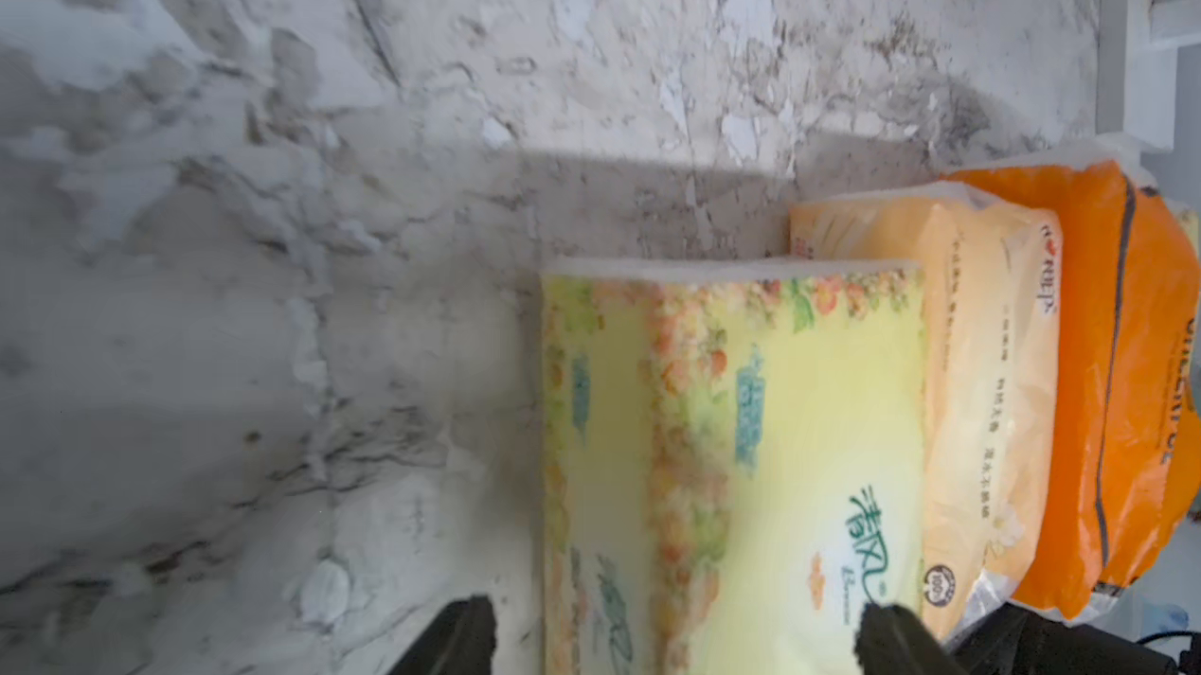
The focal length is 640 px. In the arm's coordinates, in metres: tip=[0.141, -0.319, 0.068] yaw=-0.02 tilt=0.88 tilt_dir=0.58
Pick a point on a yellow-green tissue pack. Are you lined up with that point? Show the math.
Yellow-green tissue pack: at (741, 530)
Spot straight below the gripper: (482, 519)
Offset right in the picture ≈ 0.024 m
Offset up in the picture ≈ 0.005 m
Picture right, in the arm's axes = (cos(yaw), sin(yaw)) = (cos(-0.02), sin(-0.02)) = (1.000, -0.020)
Picture up, in the arm's axes = (-sin(yaw), cos(yaw)) = (0.020, 1.000)
Move = offset right × picture right + offset up × picture up = 0.024 × (1.000, -0.020) + 0.005 × (0.020, 1.000) = (0.024, 0.005) m
New position = tip + move = (0.141, -0.319) + (0.024, 0.005) = (0.165, -0.314) m
Distance to move = √(0.024² + 0.005²) = 0.025 m
Lined up (within 0.02 m)? 0.025 ≥ 0.02, so no
